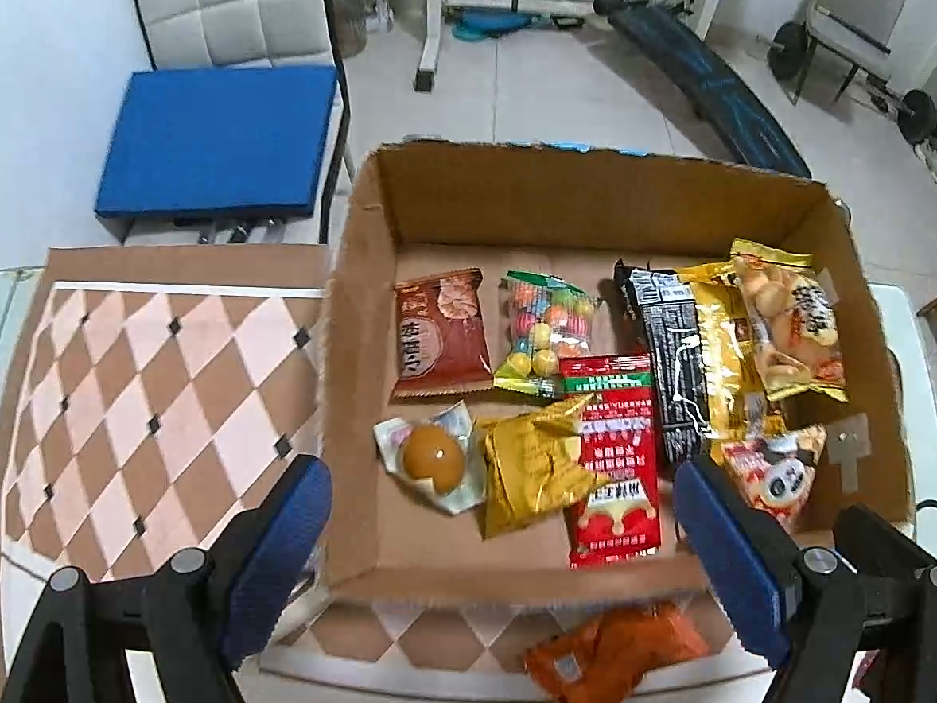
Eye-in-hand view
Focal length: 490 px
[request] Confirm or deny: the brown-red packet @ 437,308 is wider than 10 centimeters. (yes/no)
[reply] No.
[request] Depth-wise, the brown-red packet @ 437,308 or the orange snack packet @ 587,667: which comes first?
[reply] The orange snack packet.
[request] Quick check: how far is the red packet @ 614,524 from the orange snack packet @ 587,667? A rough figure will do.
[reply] Around 10 centimeters.
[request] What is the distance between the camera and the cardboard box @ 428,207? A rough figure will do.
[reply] Around 34 centimeters.
